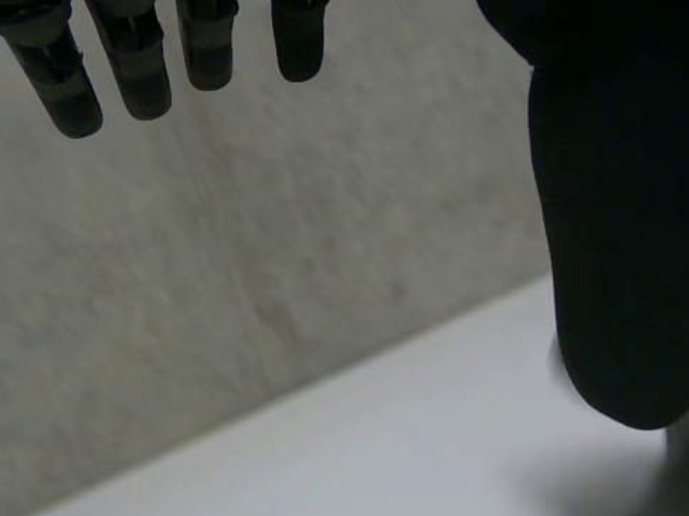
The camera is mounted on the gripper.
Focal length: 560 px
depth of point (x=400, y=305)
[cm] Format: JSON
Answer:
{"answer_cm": 78.2}
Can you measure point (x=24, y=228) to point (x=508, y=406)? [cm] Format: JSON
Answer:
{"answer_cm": 52.8}
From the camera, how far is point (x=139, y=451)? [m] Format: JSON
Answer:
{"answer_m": 0.631}
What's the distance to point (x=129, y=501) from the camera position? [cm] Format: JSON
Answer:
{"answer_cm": 54.2}
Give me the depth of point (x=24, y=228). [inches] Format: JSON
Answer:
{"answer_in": 23.1}
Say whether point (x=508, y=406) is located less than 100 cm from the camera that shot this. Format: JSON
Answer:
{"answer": true}
